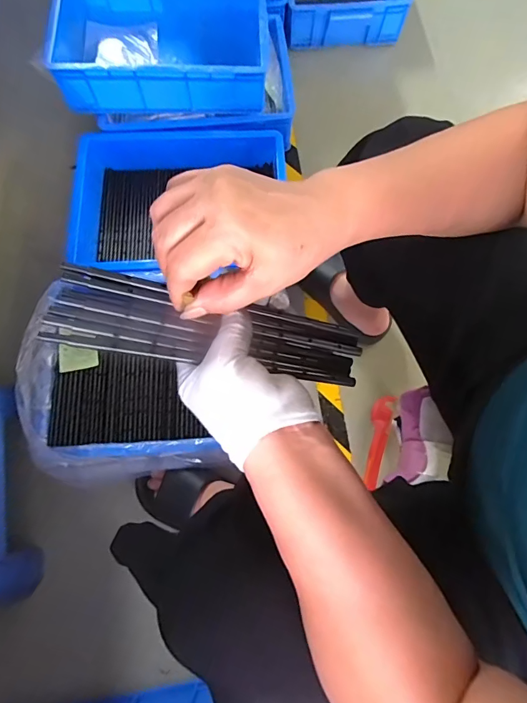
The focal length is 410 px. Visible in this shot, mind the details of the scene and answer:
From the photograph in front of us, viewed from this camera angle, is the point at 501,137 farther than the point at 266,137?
No

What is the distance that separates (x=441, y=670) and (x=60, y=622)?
706 millimetres

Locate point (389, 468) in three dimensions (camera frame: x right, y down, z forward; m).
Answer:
(0.237, 0.215, 0.759)

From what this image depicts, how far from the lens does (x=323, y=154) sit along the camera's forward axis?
1.140 m

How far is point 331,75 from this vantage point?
1.044 metres

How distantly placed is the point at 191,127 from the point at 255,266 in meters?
0.718

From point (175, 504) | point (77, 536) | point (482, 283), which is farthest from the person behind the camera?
point (77, 536)

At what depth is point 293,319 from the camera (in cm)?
31.8

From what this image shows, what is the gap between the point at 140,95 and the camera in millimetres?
793

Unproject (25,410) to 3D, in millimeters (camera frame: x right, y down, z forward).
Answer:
(-376, 91, 670)

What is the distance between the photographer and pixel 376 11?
94.0 centimetres

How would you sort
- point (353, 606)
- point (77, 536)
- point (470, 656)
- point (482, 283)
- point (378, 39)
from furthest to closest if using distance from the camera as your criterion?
point (378, 39)
point (77, 536)
point (482, 283)
point (470, 656)
point (353, 606)

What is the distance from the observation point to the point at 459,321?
42.9cm

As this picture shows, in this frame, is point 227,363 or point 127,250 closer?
point 227,363

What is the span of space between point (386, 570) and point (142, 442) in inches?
19.79

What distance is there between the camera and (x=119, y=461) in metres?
0.670

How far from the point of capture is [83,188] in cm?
82.3

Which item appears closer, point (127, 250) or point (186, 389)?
point (186, 389)

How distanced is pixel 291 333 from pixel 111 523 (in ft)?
2.265

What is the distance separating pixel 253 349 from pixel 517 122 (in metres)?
0.257

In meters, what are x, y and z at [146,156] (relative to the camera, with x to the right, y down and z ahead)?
(-0.243, -0.412, 0.845)

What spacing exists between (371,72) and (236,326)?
110.3cm

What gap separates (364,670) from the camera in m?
0.234
